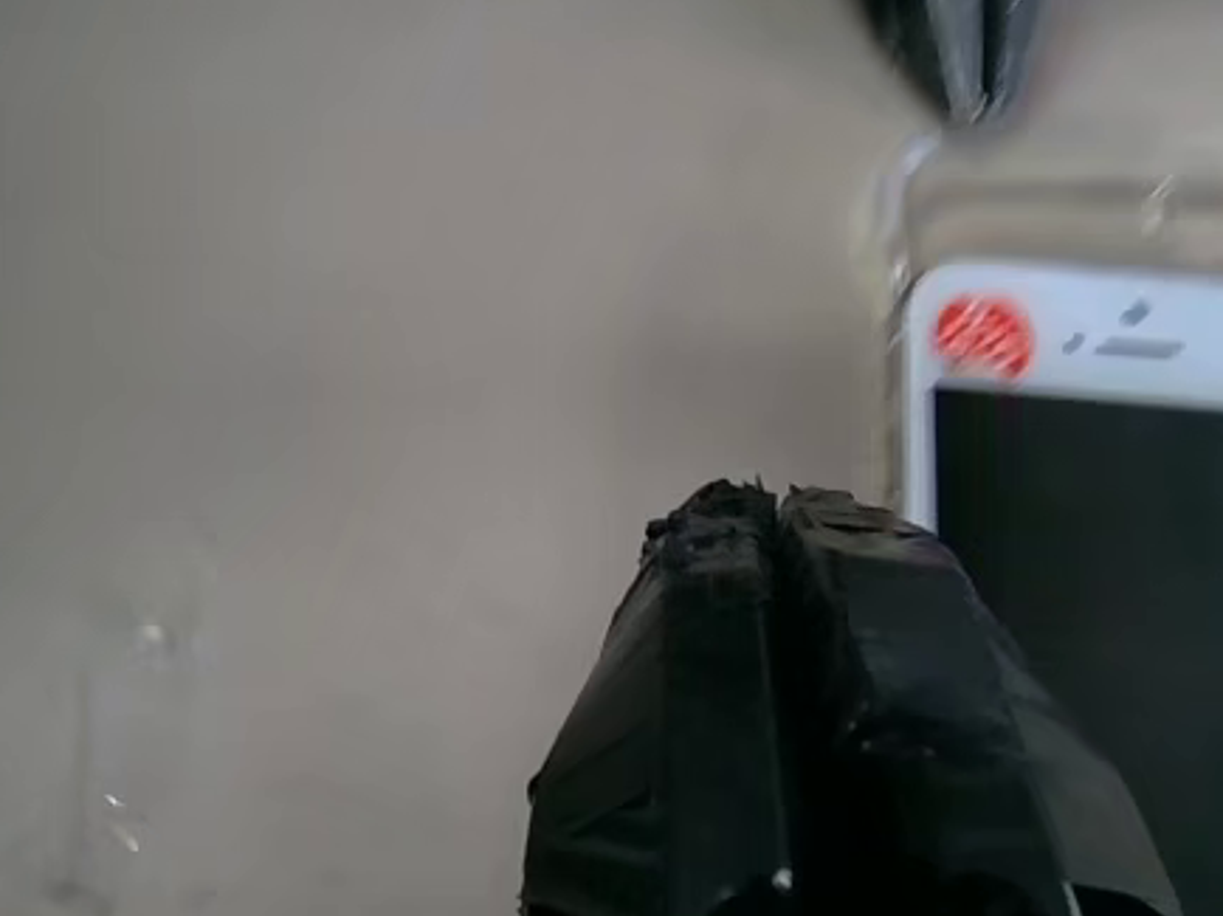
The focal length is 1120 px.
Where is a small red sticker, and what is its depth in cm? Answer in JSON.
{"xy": [984, 331], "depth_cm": 13.2}
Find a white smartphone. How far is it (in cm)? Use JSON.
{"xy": [1148, 452], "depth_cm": 12.9}
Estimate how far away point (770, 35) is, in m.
0.152
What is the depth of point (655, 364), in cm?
13.9
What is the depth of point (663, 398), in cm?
13.8
